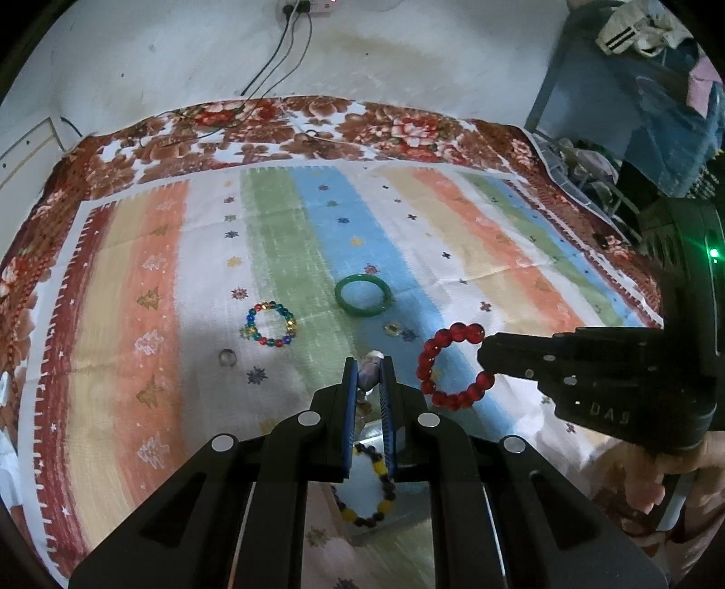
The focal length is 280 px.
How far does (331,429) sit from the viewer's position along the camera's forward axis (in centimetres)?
7.7

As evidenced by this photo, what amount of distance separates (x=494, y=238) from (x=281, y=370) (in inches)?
20.09

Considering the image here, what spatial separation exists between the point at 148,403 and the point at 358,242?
1.252 ft

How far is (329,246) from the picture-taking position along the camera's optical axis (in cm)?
43.0

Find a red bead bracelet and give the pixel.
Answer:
(449, 366)

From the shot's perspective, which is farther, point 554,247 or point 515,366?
point 554,247

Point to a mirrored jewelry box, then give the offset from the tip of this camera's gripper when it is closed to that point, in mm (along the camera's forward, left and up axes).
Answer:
[408,499], offset (89, -40, -161)

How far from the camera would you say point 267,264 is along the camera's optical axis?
0.381 m

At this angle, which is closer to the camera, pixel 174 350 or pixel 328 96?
pixel 174 350

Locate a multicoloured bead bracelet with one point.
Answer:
[271,324]

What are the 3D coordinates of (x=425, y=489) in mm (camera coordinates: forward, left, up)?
(227, -58, -191)

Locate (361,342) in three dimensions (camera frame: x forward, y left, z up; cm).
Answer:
(33.2, 0.7, -5.3)

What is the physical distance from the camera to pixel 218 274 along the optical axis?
349 mm

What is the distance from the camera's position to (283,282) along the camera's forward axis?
367mm

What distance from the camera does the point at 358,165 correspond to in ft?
2.153

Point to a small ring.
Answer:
[227,356]

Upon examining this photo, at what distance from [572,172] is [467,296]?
1.389m

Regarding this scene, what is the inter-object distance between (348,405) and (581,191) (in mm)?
1441

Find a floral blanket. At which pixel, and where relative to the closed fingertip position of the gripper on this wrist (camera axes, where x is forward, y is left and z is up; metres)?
(317, 132), offset (0.601, 0.151, 0.543)

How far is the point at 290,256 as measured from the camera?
1.314 feet

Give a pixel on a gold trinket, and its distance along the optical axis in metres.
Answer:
(392, 327), 0.356 metres

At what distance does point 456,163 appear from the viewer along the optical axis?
0.832 m

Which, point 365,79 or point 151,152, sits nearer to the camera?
point 151,152
